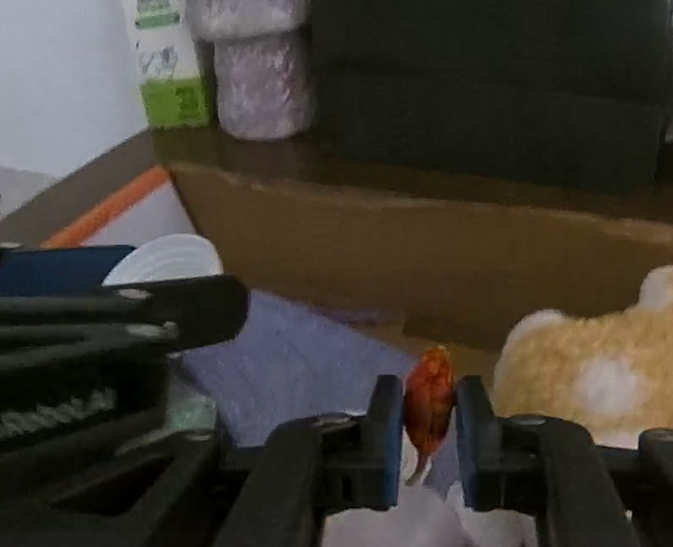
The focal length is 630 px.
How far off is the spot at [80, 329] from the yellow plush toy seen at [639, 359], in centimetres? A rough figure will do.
15 cm

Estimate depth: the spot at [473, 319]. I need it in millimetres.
Maybe 281 mm.

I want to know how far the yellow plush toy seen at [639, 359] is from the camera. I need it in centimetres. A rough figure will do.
Approximately 18 cm.

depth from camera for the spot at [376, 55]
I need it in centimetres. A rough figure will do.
The depth is 43 cm.

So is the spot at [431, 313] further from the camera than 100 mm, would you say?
yep

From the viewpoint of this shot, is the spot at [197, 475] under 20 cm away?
yep

